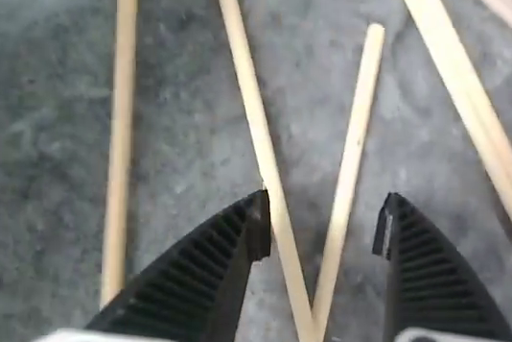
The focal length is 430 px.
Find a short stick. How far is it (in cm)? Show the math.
Pixel: (353, 136)
Edge pixels: (316, 339), (377, 24)
Apparent size = sqrt((377 - 316)^2 + (339 - 24)^2) = 321 px
True size ≈ 10.8 cm
Distance from the camera = focal length * true size / apparent size = 430 * 10.8 / 321 = 14.5 cm
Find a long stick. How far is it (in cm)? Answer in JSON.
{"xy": [238, 68], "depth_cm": 14.6}
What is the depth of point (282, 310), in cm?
14.8
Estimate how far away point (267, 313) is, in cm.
14.7
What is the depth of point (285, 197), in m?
0.15
